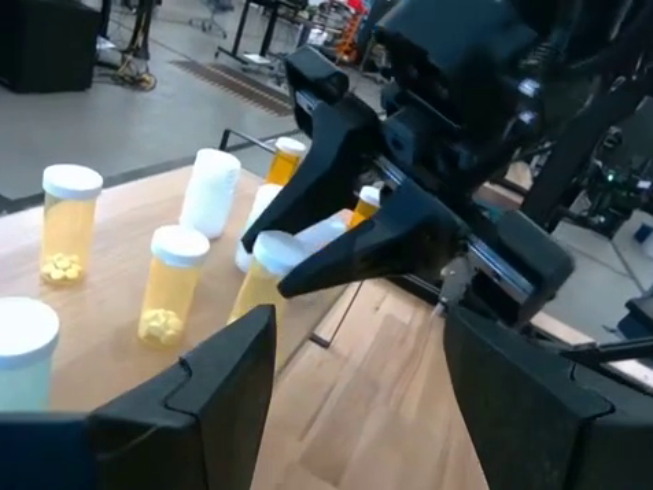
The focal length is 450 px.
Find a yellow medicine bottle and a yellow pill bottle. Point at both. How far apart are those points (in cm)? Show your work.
Yellow medicine bottle: at (290, 148), depth: about 40.5 cm
Yellow pill bottle: at (180, 245), depth: about 21.0 cm
Offset across the image: about 9.7 cm
Depth offset = 40.5 - 21.0 = 19.5 cm
Straight-line distance = sqrt(offset across the image^2 + depth offset^2) = sqrt(9.7^2 + 19.5^2) = 21.8 cm
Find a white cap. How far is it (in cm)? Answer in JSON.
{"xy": [10, 327], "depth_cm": 13.7}
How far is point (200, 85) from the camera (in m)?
4.313
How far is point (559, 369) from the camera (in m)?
0.072
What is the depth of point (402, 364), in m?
0.540
